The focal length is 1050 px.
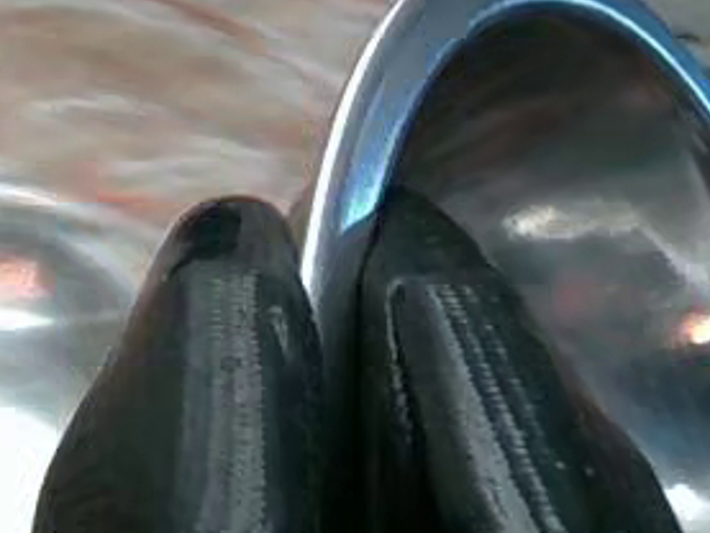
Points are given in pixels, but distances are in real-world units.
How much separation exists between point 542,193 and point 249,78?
424 millimetres

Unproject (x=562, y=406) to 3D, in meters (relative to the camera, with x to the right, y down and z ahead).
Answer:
(0.013, 0.009, 0.069)

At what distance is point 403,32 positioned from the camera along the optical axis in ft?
0.335

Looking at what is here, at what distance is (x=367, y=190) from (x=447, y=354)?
2.3cm

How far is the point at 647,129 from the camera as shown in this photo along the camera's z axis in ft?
0.551

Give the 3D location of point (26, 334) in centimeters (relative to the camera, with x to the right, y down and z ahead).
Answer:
(-9.6, 2.0, 29.7)

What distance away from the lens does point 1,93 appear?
47.9cm

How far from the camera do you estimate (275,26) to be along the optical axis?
0.671m

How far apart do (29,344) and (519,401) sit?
25.2 cm

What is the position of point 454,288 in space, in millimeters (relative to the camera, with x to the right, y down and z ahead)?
(7, 1, 77)

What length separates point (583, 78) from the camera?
0.155m

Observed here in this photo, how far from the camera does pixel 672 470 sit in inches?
7.16

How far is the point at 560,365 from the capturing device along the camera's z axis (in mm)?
74

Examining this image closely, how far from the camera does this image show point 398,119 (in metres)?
0.096

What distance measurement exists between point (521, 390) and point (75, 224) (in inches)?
10.27

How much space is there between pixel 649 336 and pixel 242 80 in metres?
0.416

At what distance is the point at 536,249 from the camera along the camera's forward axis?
173 millimetres

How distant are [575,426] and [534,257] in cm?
10.7
